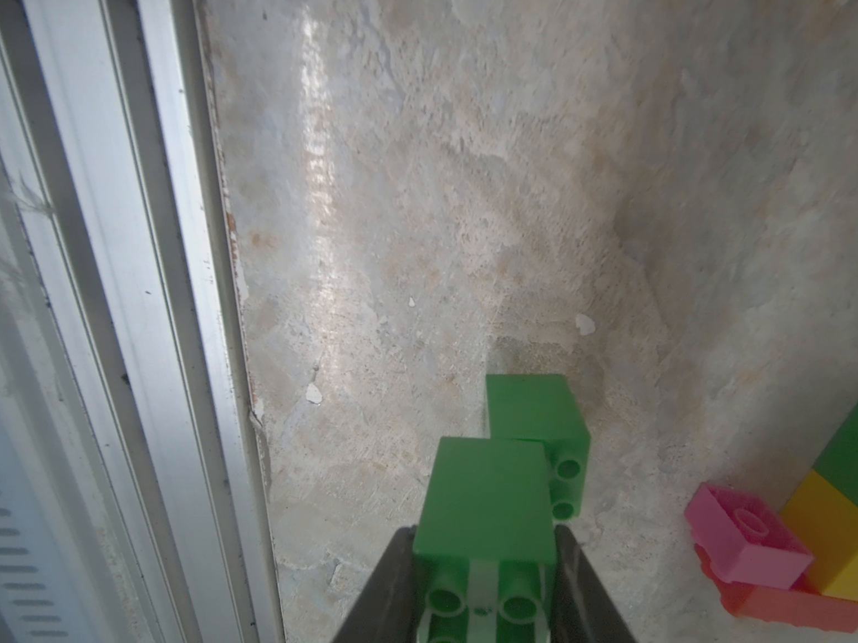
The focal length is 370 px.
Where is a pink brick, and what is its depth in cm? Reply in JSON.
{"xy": [756, 551], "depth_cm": 15.0}
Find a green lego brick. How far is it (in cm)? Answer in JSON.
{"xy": [534, 411], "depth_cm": 13.1}
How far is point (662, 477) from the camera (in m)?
0.176
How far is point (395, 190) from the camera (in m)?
0.126
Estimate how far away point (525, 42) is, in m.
0.114
